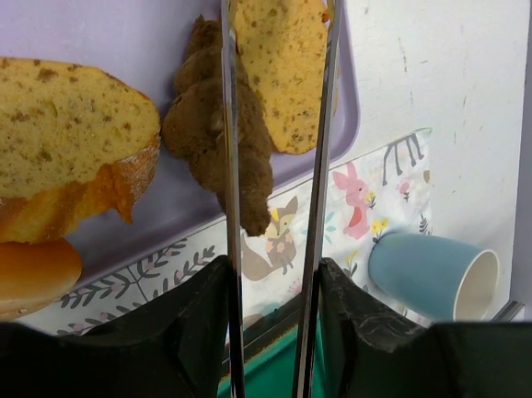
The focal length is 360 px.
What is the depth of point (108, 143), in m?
0.169
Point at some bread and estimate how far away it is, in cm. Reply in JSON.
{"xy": [280, 73], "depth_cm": 23.5}
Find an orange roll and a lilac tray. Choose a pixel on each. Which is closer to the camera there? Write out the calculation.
Orange roll: at (32, 270), depth ~ 15.8 cm
Lilac tray: at (110, 38), depth ~ 19.1 cm
Depths: 15.8 < 19.1
Closer to the camera: orange roll
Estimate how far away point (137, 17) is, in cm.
19.7
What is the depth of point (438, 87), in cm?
38.7
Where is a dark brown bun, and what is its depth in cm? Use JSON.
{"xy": [207, 130], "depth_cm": 18.3}
